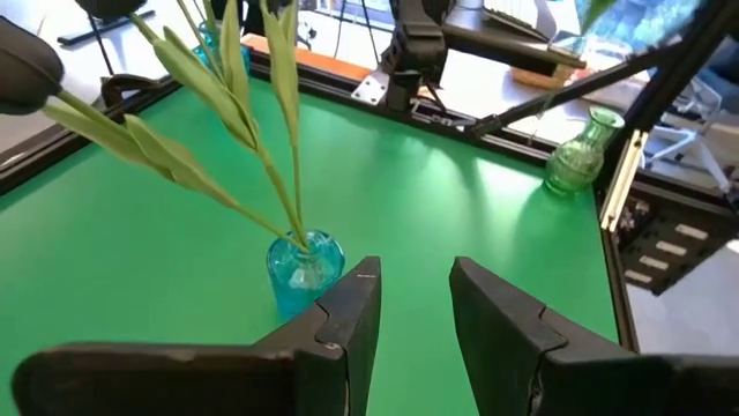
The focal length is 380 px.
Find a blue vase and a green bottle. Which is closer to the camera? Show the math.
Blue vase: at (304, 272), depth ≈ 33.0 cm
Green bottle: at (575, 160), depth ≈ 55.9 cm
Depths: 33.0 < 55.9
Closer: blue vase
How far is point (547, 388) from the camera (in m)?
0.055
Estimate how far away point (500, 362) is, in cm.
7.1
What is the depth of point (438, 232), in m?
0.502
